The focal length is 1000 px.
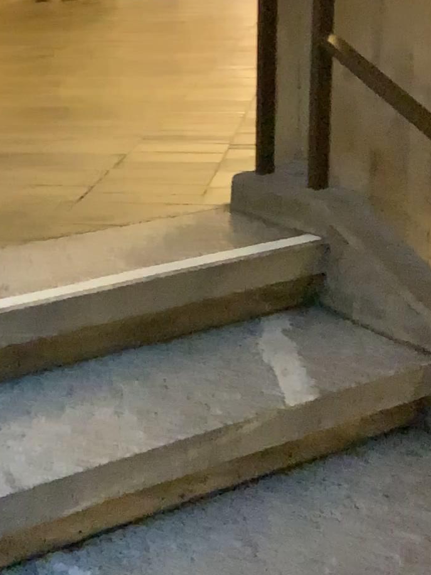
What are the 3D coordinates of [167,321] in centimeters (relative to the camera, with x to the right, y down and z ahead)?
(-9, 7, 197)

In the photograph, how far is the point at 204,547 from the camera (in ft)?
5.23

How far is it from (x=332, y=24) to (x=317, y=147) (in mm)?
271

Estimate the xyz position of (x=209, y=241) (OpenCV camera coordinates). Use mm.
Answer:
(-12, -96, 2105)

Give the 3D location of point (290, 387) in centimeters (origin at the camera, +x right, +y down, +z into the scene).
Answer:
(13, 18, 181)

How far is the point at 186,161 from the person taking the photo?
9.26 feet

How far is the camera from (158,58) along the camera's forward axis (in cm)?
490

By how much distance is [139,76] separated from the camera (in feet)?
14.4

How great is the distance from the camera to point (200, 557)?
1.57 m

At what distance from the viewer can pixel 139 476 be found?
5.26ft

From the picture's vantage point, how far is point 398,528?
64.9 inches

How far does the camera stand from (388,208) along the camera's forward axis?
228 centimetres

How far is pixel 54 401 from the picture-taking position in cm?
173
